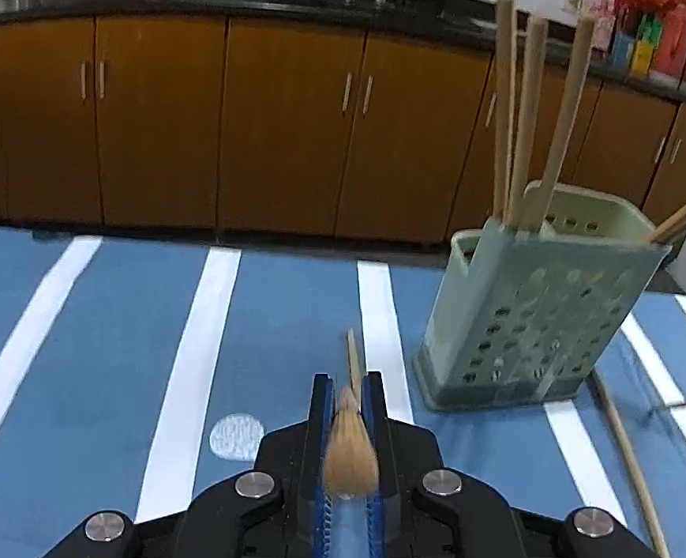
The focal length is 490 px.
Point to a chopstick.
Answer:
[350, 453]

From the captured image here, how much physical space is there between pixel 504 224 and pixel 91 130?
1.383 meters

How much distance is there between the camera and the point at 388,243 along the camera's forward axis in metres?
1.680

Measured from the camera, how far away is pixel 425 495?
0.073m

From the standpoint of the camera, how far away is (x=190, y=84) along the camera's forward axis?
4.046 feet

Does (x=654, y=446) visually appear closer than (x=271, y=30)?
Yes

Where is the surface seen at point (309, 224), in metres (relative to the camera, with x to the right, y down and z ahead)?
(-0.106, -0.176, 1.559)

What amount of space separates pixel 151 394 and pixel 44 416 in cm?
7.4

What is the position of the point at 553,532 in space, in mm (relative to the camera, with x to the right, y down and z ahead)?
(35, 42, 68)

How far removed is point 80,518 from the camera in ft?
0.687

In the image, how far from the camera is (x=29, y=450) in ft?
0.763

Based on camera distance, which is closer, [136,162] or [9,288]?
[9,288]

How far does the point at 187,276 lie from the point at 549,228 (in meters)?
0.280

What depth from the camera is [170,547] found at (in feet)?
0.217

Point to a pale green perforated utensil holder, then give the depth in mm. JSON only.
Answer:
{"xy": [532, 307], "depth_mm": 267}

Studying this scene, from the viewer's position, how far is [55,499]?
0.213 m

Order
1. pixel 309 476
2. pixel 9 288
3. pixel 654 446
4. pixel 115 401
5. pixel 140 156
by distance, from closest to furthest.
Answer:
pixel 309 476
pixel 115 401
pixel 654 446
pixel 9 288
pixel 140 156

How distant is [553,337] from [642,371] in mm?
167

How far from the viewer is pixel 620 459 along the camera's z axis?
0.294 metres
